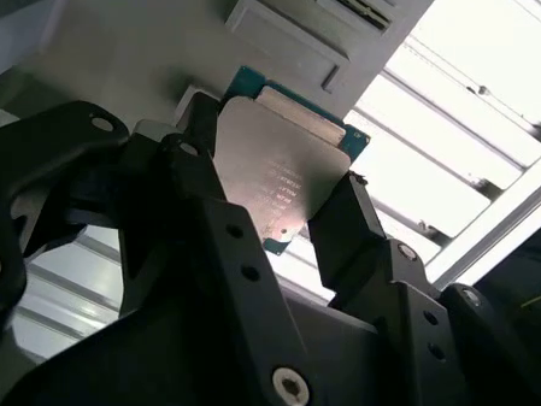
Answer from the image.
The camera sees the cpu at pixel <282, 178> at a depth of 14.3 cm.
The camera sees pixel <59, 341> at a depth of 33.0 cm.
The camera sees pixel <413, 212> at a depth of 28.0 cm.
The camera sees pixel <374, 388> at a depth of 8.0 cm.
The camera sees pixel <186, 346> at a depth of 7.2 cm.
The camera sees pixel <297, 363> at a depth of 6.7 cm.
